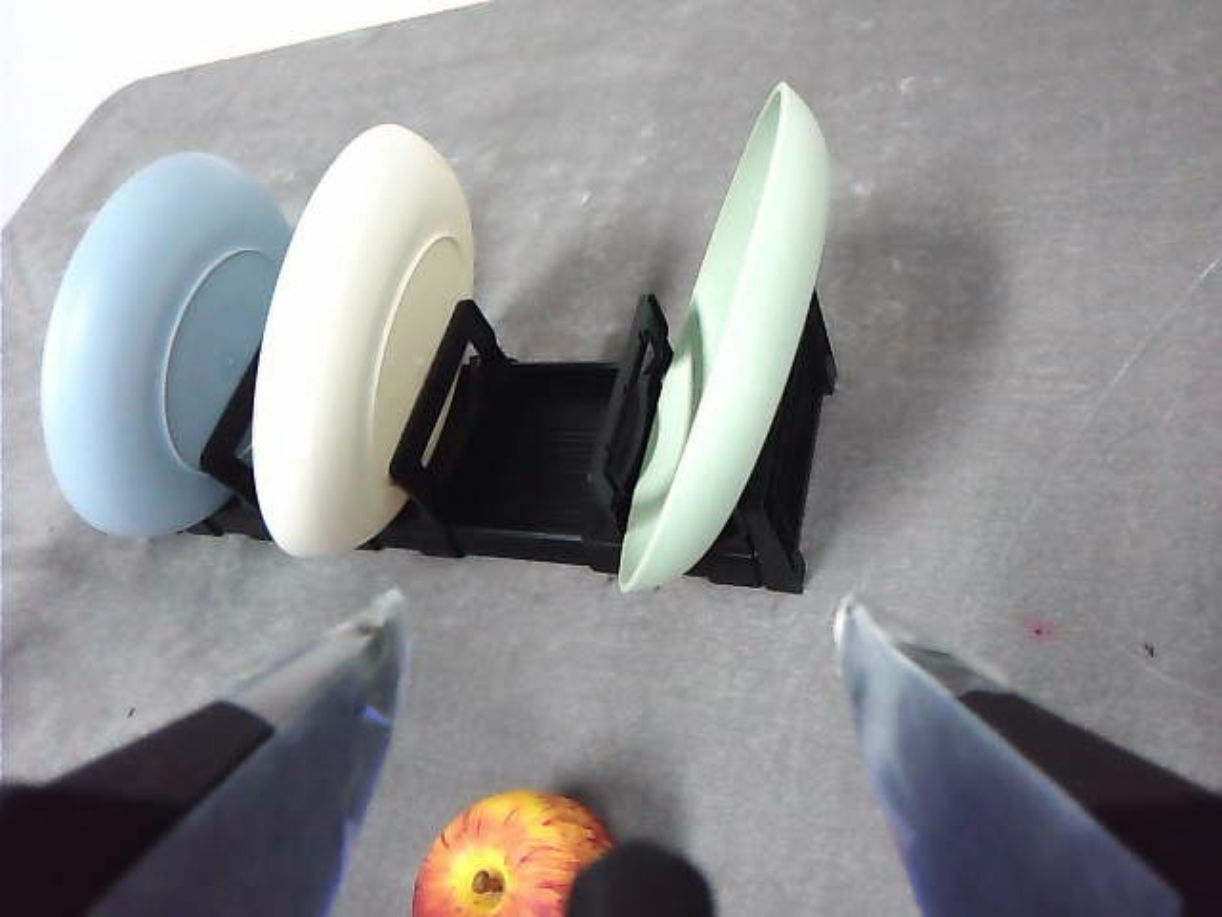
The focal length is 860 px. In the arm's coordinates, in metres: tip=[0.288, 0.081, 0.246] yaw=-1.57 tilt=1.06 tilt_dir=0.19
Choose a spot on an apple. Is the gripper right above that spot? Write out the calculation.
Apple: at (512, 853)
Spot straight below the gripper: (815, 907)
Gap right in the image ~ -0.092 m
Gap up in the image ~ 0.010 m
Image right, in the arm's axes = (cos(yaw), sin(yaw)) = (cos(-1.57), sin(-1.57)) = (0.001, -1.000)
Image up, in the arm's axes = (-sin(yaw), cos(yaw)) = (1.000, 0.001)
Move = gap right * image right + gap up * image up = -0.092 * (0.001, -1.000) + 0.010 * (1.000, 0.001) = (0.010, 0.092) m
Target = tip + move = (0.288, 0.081) + (0.010, 0.092) = (0.298, 0.173) m
Length of the move = sqrt(0.010**2 + 0.092**2) = 0.093 m
Lined up (within 0.02 m)? 0.093 >= 0.02, so no
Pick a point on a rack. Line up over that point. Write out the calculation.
Rack: at (537, 449)
Spot straight below the gripper: (815, 907)
Gap right in the image ~ -0.118 m
Gap up in the image ~ 0.223 m
Image right, in the arm's axes = (cos(yaw), sin(yaw)) = (cos(-1.57), sin(-1.57)) = (0.001, -1.000)
Image up, in the arm's axes = (-sin(yaw), cos(yaw)) = (1.000, 0.001)
Move = gap right * image right + gap up * image up = -0.118 * (0.001, -1.000) + 0.223 * (1.000, 0.001) = (0.223, 0.118) m
Target = tip + move = (0.288, 0.081) + (0.223, 0.118) = (0.511, 0.199) m
Length of the move = sqrt(0.223**2 + 0.118**2) = 0.252 m
Lined up to begin with (within 0.02 m)? 0.252 >= 0.02, so no
